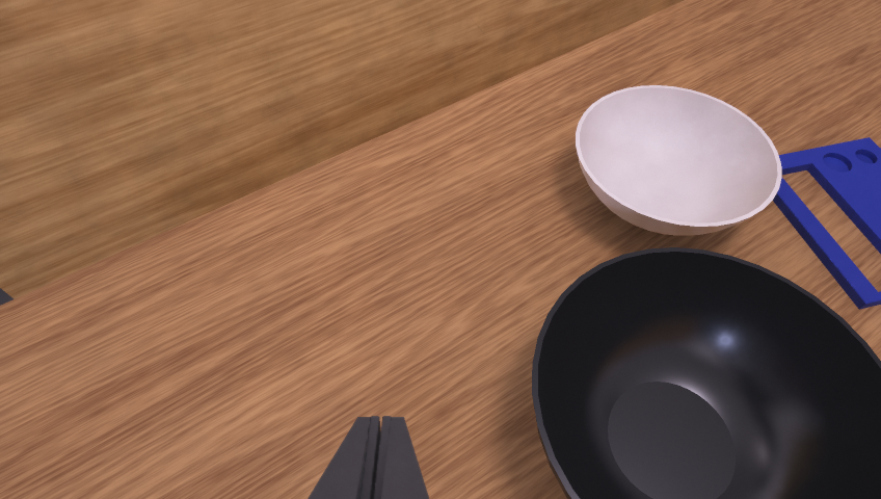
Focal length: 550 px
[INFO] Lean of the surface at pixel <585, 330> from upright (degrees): 30
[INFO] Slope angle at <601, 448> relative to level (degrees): 16
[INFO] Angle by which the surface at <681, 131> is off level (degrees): 52
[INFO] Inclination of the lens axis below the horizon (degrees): 54
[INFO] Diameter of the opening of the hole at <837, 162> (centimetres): 2
